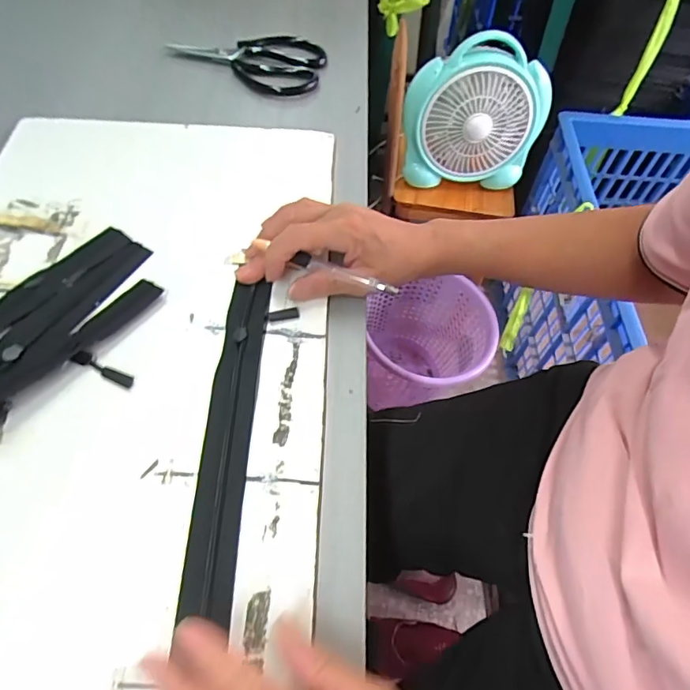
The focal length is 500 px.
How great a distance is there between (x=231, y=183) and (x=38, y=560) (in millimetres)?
410

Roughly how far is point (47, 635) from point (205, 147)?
1.456 ft

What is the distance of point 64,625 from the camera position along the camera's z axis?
0.279 m

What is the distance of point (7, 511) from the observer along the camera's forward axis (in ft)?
1.004

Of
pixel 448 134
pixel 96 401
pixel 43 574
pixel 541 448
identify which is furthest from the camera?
pixel 448 134

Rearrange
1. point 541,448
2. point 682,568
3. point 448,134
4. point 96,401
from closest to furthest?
point 682,568
point 96,401
point 541,448
point 448,134

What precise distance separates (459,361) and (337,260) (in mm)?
743

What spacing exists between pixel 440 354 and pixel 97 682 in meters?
1.024

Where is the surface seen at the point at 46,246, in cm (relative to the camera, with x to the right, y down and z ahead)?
(-24.9, -8.2, 41.6)

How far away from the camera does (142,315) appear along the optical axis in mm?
381

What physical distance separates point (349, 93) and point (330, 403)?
1.241ft

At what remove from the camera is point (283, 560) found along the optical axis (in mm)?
300

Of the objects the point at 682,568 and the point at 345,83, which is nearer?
the point at 682,568

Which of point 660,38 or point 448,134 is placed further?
point 660,38

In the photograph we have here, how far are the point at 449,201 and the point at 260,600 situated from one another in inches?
30.66

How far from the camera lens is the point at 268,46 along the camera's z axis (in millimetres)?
576

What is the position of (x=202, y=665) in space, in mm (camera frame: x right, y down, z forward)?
(-66, 150, 232)

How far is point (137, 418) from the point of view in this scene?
13.38 inches

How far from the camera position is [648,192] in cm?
109.2

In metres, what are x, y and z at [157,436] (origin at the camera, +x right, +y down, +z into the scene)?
(-0.126, 0.062, 0.334)

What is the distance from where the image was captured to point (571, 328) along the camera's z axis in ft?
3.003

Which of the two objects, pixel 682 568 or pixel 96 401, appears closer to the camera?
pixel 682 568

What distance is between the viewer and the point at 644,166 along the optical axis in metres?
1.045
